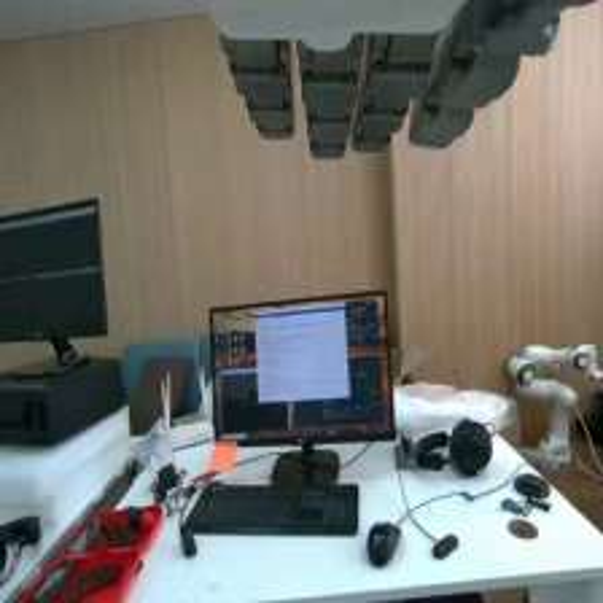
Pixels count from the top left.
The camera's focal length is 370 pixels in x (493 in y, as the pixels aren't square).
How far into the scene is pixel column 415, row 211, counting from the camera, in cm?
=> roughly 248.7 cm
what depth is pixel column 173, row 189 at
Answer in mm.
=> roughly 2582 mm
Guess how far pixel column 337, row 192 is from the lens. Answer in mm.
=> roughly 2605 mm
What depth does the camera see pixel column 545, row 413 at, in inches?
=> roughly 104.2 in
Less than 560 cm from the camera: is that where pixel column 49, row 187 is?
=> yes
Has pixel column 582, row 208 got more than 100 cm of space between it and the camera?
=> yes
